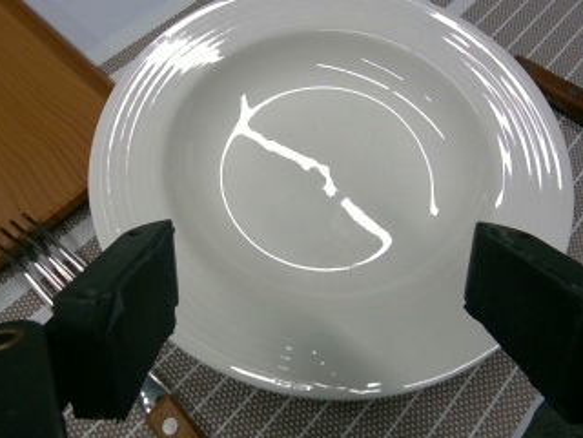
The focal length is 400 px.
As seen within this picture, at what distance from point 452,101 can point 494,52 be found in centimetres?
3.2

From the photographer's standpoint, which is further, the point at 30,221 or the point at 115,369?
the point at 30,221

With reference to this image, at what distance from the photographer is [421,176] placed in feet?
0.656

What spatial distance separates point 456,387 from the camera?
170 millimetres

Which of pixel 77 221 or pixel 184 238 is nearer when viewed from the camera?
pixel 184 238

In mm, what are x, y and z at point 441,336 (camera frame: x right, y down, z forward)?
(55, 43, 147)

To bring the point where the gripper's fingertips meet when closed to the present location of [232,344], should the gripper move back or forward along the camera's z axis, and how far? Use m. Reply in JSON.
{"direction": "forward", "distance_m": 0.031}

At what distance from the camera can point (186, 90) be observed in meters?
0.196

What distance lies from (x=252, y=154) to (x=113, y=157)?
2.61 inches

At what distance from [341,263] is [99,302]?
0.433ft

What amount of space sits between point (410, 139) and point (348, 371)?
0.125 meters

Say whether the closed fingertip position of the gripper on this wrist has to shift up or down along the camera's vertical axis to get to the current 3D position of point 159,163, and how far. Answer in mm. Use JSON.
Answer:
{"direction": "up", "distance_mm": 32}

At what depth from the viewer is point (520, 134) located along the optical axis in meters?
0.185

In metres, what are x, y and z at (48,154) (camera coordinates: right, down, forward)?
(-0.130, -0.035, 0.208)

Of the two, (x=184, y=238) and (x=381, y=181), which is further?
(x=381, y=181)

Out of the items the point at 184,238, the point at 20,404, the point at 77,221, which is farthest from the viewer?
the point at 77,221

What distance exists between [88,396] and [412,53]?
0.211 meters

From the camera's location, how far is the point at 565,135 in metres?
0.224

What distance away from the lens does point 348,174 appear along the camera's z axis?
0.203 meters

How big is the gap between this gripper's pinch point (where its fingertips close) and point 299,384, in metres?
0.056

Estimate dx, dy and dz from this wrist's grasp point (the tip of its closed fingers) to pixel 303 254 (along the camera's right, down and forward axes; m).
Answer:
(-0.002, 0.010, 0.072)

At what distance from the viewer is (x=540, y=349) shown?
0.227 feet

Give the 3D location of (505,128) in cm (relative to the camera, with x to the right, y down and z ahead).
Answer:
(10.1, -4.3, 18.8)

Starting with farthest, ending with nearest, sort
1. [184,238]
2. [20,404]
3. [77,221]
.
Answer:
[77,221], [184,238], [20,404]

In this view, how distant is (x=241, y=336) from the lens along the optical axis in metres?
0.146

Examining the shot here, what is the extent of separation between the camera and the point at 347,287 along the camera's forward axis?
174 mm

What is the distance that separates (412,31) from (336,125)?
0.211 feet
